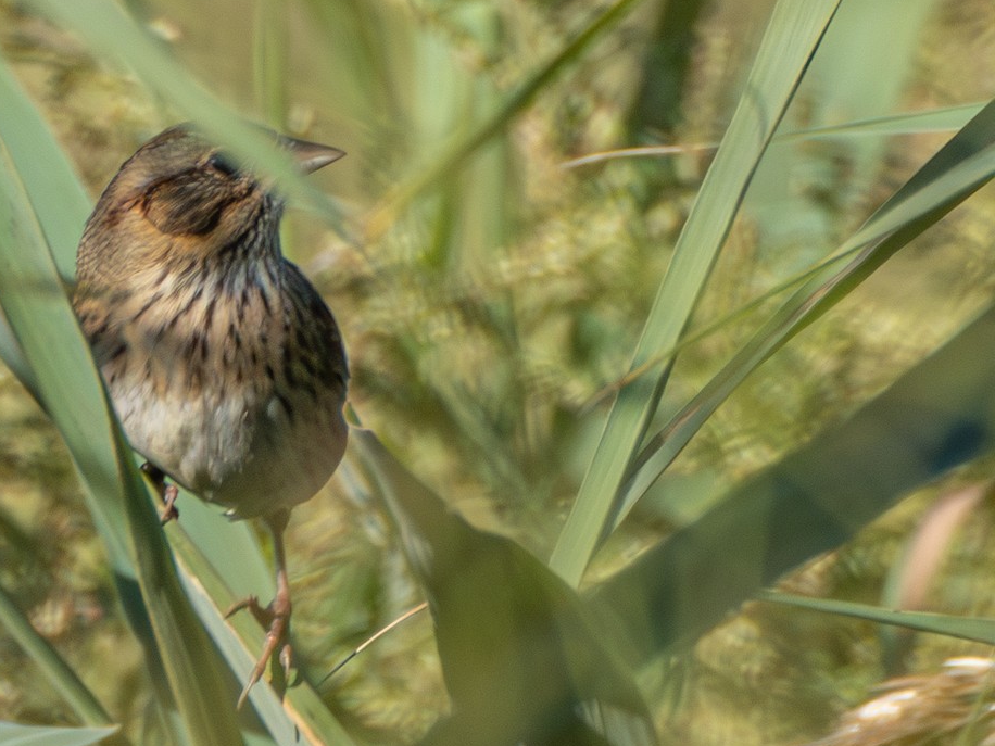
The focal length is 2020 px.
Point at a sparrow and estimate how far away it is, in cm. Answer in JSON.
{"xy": [214, 340], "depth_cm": 35.9}
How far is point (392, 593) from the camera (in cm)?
36.1
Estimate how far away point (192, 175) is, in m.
0.366
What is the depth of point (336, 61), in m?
0.348
